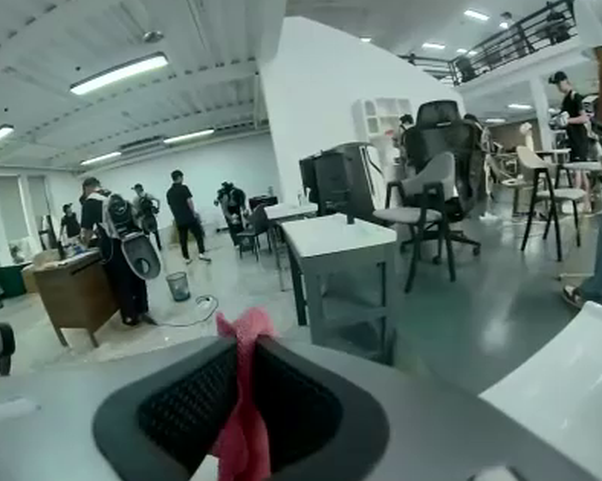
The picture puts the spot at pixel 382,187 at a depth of 2.59 meters.
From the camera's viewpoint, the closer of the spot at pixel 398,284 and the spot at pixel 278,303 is the spot at pixel 398,284.
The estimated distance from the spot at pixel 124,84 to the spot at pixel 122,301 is 2.90 meters.
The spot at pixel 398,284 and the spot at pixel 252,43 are 3.06 meters apart.
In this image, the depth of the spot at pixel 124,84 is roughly 2.16 meters.
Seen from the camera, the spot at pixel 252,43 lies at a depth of 2.26 meters.
